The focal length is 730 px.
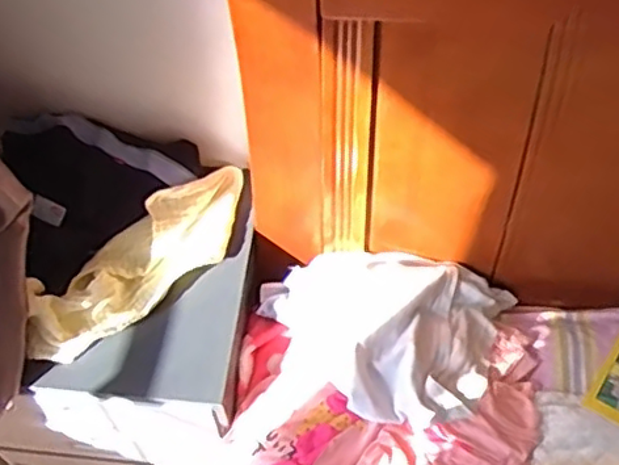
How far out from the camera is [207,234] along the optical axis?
1.043m

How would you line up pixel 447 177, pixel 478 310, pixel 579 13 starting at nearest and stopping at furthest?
1. pixel 579 13
2. pixel 447 177
3. pixel 478 310

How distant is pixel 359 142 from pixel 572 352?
426mm

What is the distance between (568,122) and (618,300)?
1.110 feet

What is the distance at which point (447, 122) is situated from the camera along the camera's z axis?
891 millimetres

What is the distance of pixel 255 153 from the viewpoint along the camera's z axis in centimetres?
99.5

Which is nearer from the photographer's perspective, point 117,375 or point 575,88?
point 575,88

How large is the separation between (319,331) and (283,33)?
40.4 centimetres

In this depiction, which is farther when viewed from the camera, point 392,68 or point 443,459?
point 443,459

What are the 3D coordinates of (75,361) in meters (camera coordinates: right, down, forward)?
(-0.308, 0.170, 0.956)

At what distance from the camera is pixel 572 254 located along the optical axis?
1023 mm

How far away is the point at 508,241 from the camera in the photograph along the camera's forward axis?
1.014 meters

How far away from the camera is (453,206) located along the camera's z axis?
966 millimetres

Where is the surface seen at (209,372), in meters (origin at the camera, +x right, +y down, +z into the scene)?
(-0.127, 0.177, 0.925)

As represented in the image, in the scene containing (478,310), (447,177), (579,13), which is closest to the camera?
(579,13)

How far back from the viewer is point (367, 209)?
3.259 ft

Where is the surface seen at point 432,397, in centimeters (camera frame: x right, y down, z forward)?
(15.6, 21.0, 94.4)

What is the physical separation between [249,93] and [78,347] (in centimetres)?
39.8

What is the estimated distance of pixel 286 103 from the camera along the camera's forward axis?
0.920 m

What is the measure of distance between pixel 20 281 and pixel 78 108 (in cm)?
32.4

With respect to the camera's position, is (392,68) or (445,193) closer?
(392,68)

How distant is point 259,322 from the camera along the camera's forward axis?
1037mm

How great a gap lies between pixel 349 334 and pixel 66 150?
47.3cm
